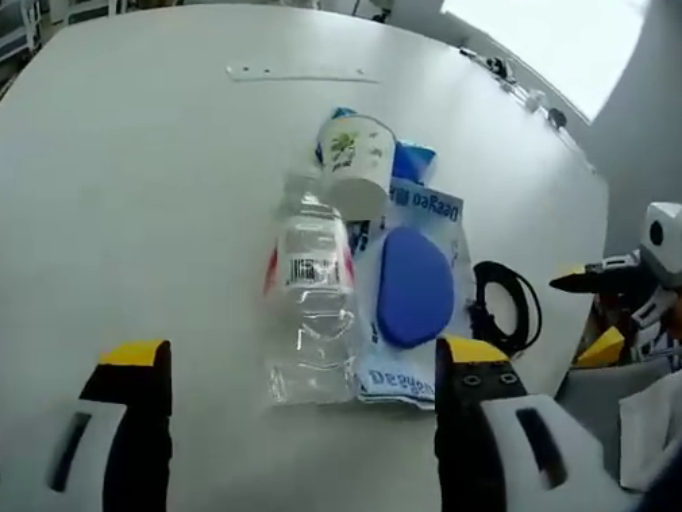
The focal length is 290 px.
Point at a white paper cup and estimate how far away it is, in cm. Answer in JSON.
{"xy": [358, 145], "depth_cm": 22.9}
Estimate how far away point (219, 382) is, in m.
0.15
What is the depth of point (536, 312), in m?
0.24
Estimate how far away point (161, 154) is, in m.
0.26
